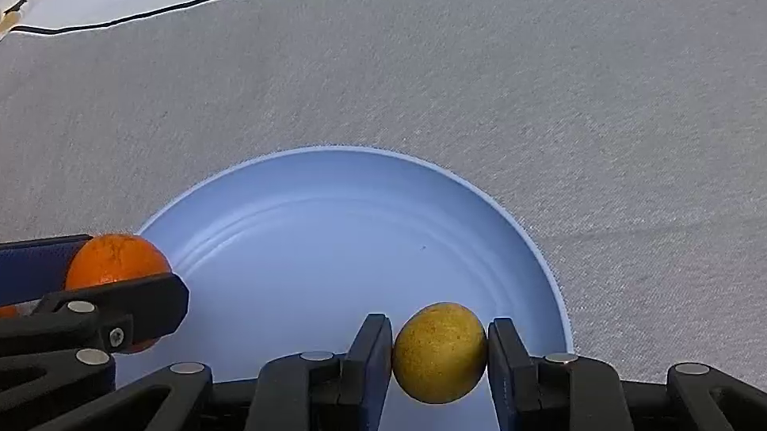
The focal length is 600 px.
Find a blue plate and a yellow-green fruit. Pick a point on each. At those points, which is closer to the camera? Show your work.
Blue plate: at (289, 246), depth ≈ 26.1 cm
Yellow-green fruit: at (439, 348), depth ≈ 13.2 cm
Depths: 13.2 < 26.1
Closer to the camera: yellow-green fruit
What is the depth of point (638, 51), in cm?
32.6
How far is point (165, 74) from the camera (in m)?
0.34
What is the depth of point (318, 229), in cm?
26.4
